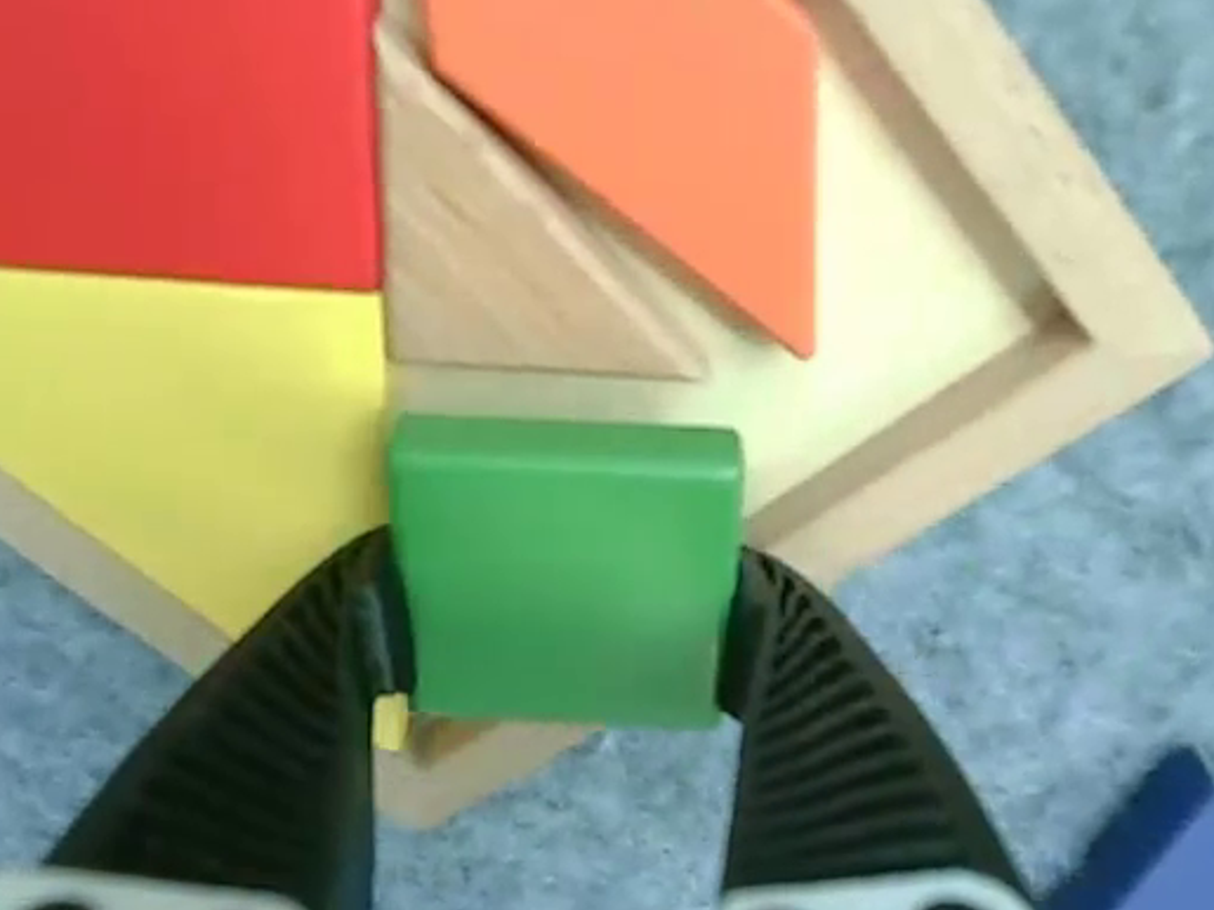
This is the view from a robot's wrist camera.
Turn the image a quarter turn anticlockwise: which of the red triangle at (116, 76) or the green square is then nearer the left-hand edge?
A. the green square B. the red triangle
B
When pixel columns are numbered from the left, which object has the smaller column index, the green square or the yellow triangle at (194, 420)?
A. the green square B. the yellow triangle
B
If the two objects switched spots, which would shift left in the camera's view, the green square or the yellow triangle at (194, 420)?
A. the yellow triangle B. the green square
B
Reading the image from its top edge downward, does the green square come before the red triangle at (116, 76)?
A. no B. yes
A
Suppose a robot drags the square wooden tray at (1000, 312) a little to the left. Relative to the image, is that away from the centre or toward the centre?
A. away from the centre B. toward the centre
B
